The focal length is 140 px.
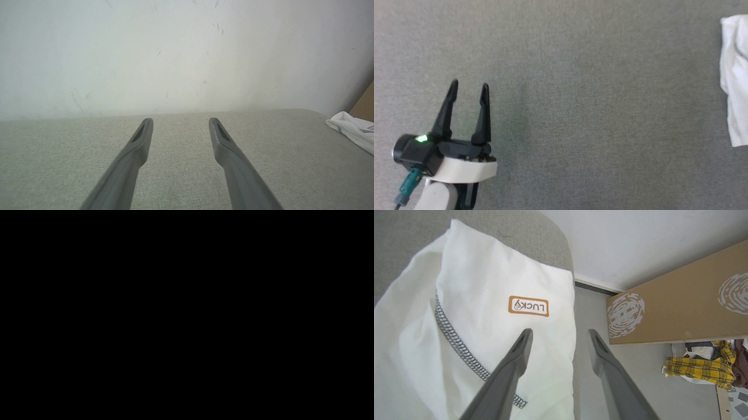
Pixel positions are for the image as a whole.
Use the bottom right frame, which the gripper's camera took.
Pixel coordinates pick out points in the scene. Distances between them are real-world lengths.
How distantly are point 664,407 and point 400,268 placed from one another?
1.15 metres

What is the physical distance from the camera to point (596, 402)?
0.59 metres

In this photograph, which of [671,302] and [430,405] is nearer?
[430,405]

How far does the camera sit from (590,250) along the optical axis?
478 millimetres

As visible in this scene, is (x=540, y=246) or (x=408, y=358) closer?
(x=408, y=358)

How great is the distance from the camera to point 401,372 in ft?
0.37

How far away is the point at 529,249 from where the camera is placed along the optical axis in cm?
21.8

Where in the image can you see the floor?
[655, 384]

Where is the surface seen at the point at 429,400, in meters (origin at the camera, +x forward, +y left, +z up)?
(0.118, 0.110, -0.073)

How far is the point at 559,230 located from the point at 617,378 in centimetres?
29.8

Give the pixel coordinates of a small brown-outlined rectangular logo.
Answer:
(528, 305)

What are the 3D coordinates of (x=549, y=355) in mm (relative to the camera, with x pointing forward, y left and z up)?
(156, 11, -44)

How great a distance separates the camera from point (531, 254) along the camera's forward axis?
0.22 metres

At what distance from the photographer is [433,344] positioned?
0.399 feet

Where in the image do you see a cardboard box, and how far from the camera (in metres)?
(680, 306), 0.490 metres

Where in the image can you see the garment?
(491, 283)

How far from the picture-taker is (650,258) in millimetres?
517

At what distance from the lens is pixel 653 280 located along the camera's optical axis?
22.63 inches

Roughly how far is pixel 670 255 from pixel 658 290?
0.13 meters

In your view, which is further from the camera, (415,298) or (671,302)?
(671,302)

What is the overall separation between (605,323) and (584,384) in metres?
0.31
